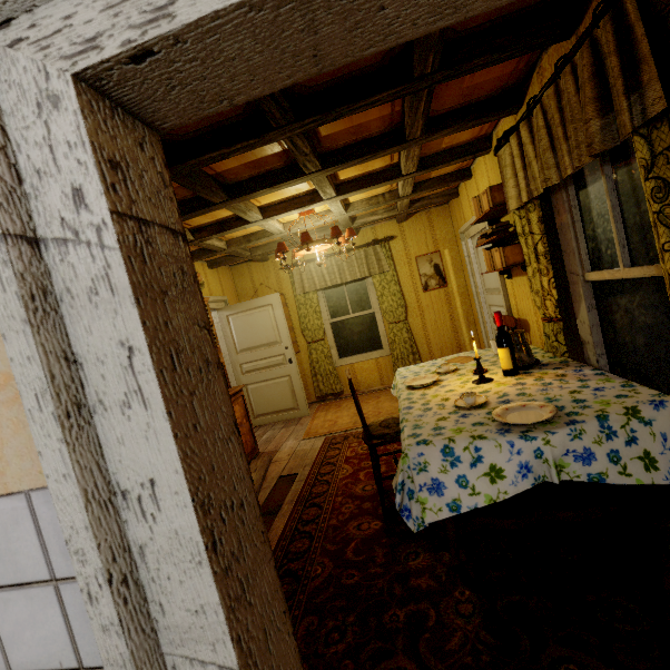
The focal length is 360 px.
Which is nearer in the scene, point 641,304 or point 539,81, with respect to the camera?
point 641,304

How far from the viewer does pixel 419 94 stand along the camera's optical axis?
219 centimetres

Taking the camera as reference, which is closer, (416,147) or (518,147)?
(518,147)

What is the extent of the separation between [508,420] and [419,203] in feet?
13.8

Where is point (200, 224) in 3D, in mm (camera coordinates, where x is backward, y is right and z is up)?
(-3948, -1500, 1238)

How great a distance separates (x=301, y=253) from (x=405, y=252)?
8.05 feet

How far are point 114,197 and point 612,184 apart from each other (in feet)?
8.17

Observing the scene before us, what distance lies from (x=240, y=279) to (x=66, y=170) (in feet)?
20.8

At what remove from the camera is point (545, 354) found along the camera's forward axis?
9.53 ft

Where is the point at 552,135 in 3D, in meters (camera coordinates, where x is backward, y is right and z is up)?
(-2.03, 1.24, 1.14)

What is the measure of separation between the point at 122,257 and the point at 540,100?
2.56 m

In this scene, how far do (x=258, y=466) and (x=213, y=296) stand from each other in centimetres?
280

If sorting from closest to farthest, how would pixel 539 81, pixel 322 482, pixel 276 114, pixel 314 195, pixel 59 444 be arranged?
pixel 59 444 < pixel 276 114 < pixel 539 81 < pixel 322 482 < pixel 314 195

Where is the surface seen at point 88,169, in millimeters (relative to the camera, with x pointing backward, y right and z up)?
(-571, -400, 268)

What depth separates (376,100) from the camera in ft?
6.97

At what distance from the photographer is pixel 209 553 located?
0.63 m

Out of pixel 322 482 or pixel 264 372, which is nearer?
pixel 322 482

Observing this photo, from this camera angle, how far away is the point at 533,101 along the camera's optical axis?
2.18 m

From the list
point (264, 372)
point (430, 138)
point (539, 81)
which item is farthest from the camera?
point (264, 372)

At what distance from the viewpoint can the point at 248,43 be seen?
59cm

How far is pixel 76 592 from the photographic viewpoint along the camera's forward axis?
68cm

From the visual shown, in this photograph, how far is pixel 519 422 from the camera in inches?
69.9

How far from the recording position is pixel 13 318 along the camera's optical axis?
563mm
